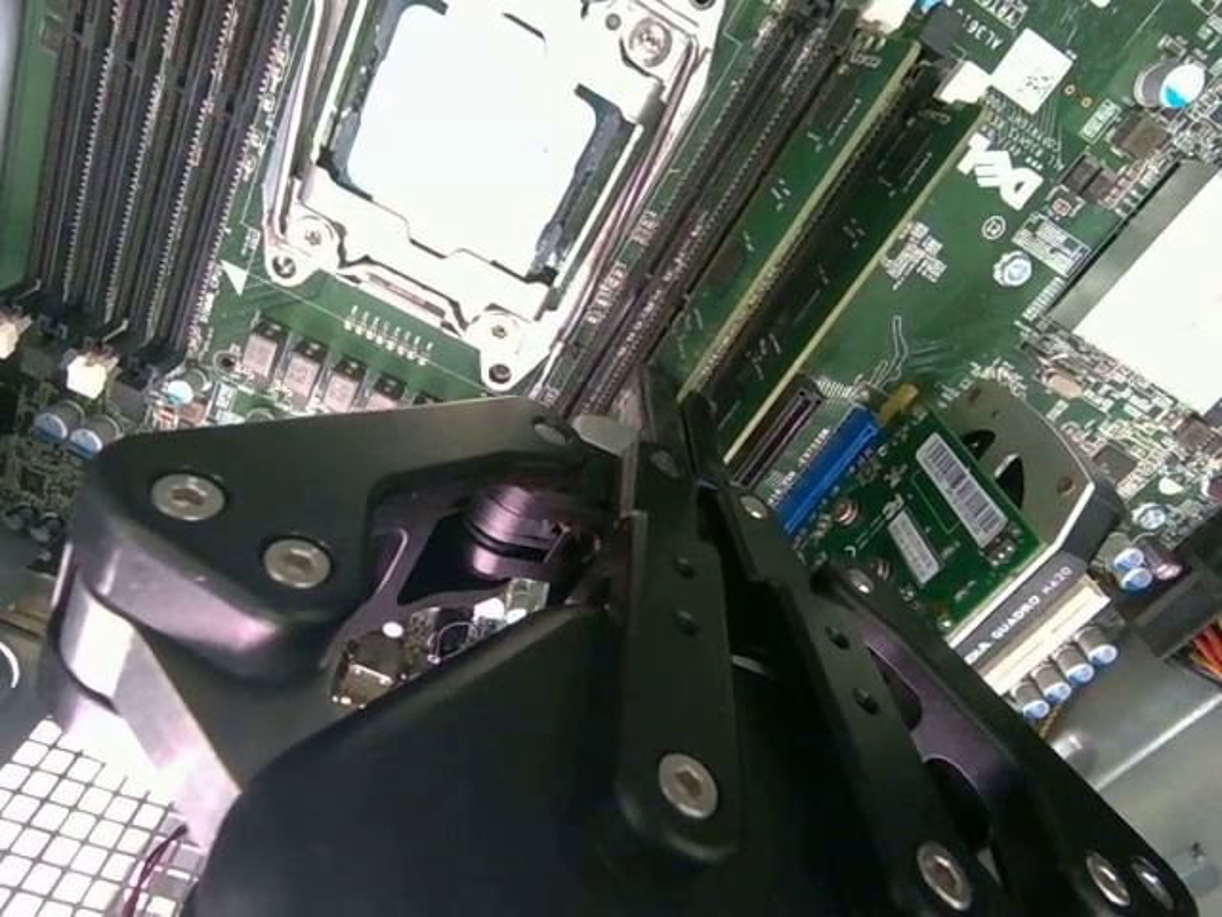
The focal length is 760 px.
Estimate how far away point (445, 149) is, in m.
0.157
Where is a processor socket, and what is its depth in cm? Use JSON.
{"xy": [493, 138], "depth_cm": 15.6}
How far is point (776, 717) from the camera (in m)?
0.087
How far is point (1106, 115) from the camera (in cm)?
15.8
